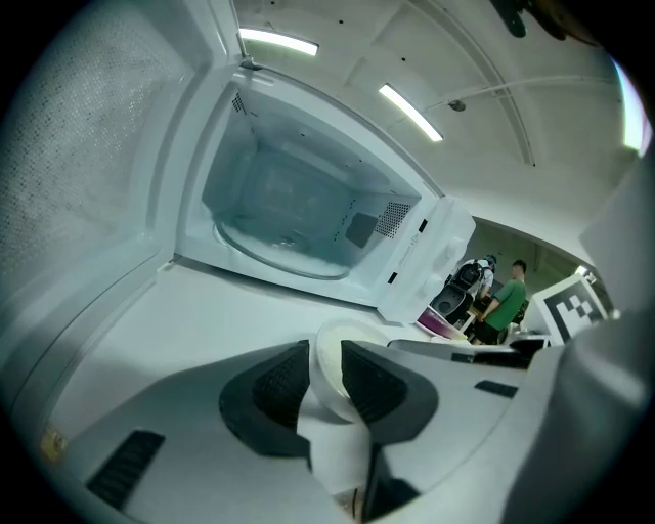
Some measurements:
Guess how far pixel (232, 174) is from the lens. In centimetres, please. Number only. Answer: 27.2
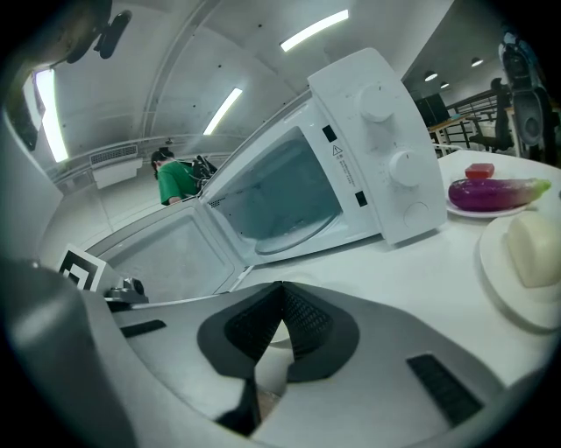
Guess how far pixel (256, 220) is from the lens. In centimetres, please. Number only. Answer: 46.4
